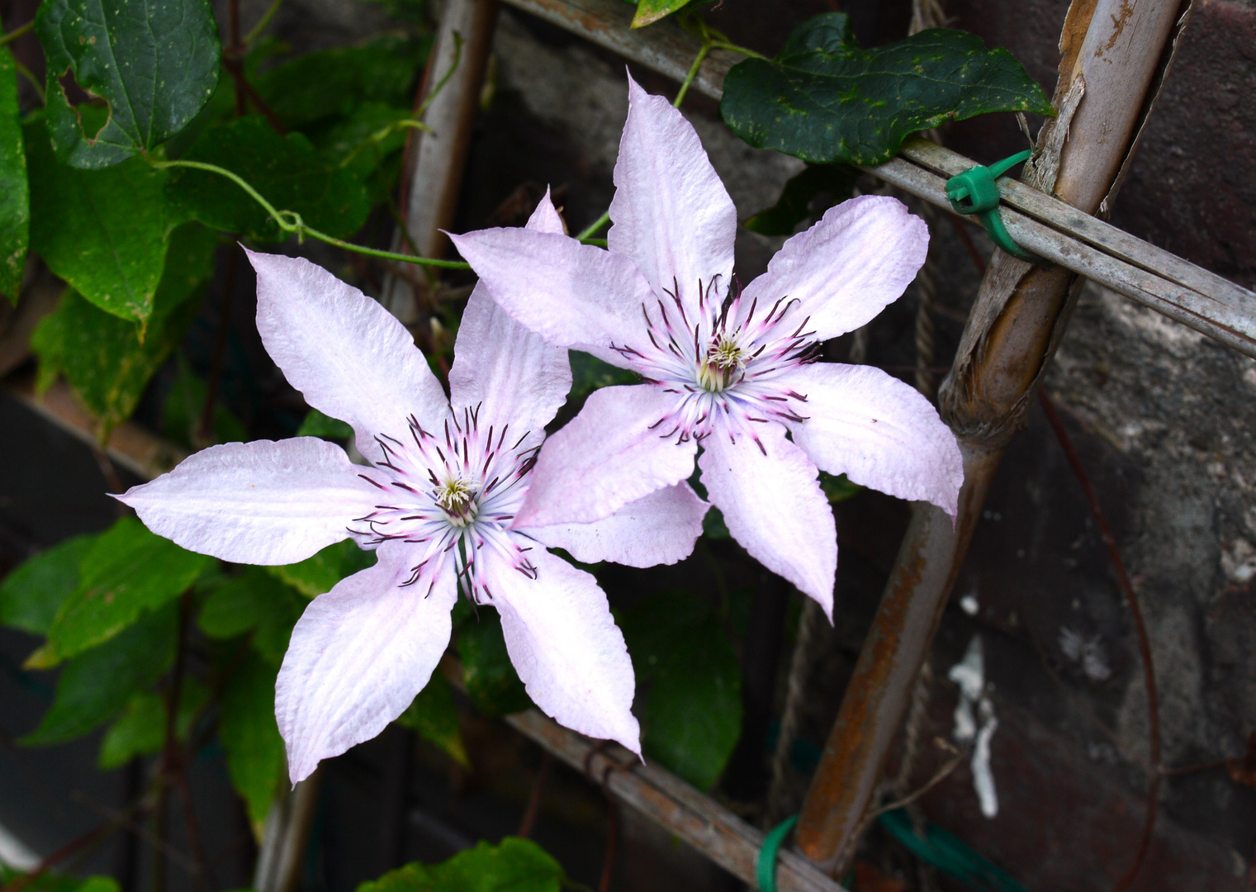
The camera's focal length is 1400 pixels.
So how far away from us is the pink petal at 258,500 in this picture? around 0.313m
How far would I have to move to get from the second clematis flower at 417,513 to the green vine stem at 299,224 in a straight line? around 0.089m
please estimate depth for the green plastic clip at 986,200 around 0.311m
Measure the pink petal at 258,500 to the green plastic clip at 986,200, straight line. around 0.176m
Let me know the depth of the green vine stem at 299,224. around 0.360m
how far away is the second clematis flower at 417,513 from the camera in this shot around 0.324m
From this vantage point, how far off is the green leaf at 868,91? around 0.335m
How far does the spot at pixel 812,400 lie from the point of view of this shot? around 0.309m
